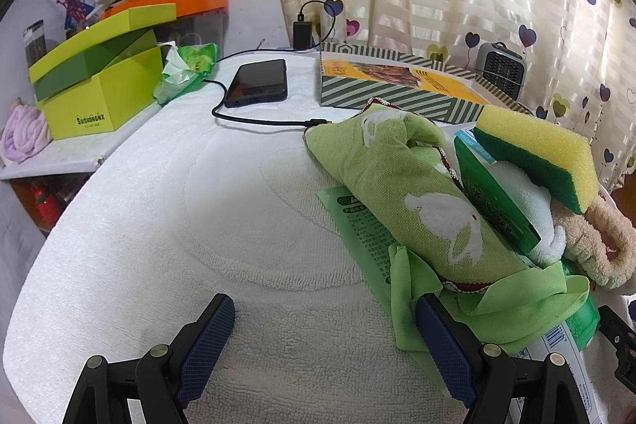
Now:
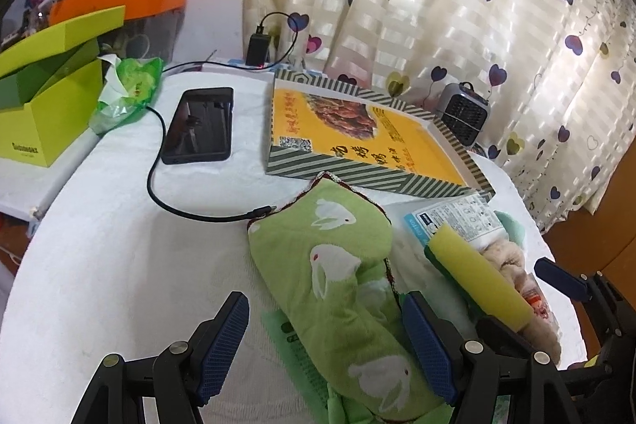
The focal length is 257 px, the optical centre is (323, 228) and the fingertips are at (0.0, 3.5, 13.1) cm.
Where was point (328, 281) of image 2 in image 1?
[377, 125]
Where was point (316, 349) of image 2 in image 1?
[369, 186]
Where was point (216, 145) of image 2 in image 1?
[273, 90]
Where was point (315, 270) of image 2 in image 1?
[365, 129]
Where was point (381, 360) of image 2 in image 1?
[442, 196]
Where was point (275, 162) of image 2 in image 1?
[328, 91]
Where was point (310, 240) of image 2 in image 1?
[361, 119]
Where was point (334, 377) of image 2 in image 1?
[389, 211]
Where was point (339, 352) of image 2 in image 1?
[393, 178]
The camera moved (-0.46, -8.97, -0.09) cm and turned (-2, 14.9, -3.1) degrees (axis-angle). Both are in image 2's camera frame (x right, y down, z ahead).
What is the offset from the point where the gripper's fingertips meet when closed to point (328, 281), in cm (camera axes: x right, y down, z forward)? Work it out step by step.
Match in image 1: (377, 125)
Lens distortion: small
Corrected for the turn = (377, 125) rotated by (2, -14.9, 3.1) degrees = (315, 118)
Disparity in y = 118 - 281 = -163 px
Pixels from centre = 118 - 228 = -110 px
Depth = (focal length * move down - pixels from centre * move ahead) / disparity = (257 * (-8.97) - (-110) * (-0.09)) / (-163) = (-2305.29 - 9.9) / (-163) = -2315.19 / (-163) = 14.2 cm
Right of the camera = (x - centre x) * depth / focal length = (328 - 323) * 14.2 / 257 = 0.3 cm
Down from the camera = (y - centre y) * depth / focal length = (281 - 228) * 14.2 / 257 = 2.9 cm
From the fingertips = (right, down, depth) - fingertips = (0.3, 2.9, 14.2) - (0.0, 3.5, 13.1) = (0.3, -0.6, 1.1) cm
Between the fingers? maybe
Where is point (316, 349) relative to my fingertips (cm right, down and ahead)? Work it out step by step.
Match in image 1: (369, 186)
Lens distortion: small
Corrected for the turn = (369, 186) rotated by (2, -14.9, 3.1) degrees = (304, 178)
Disparity in y = 178 - 349 = -171 px
Pixels from centre = 178 - 228 = -50 px
Depth = (focal length * move down - pixels from centre * move ahead) / disparity = (257 * (-8.97) - (-50) * (-0.09)) / (-171) = (-2305.29 - 4.5) / (-171) = -2309.79 / (-171) = 13.5 cm
Right of the camera ~ -0.4 cm
Down from the camera ~ 6.9 cm
From the fingertips = (right, down, depth) - fingertips = (-0.4, 6.9, 13.5) - (0.0, 3.5, 13.1) = (-0.4, 3.4, 0.4) cm
Between the fingers? no
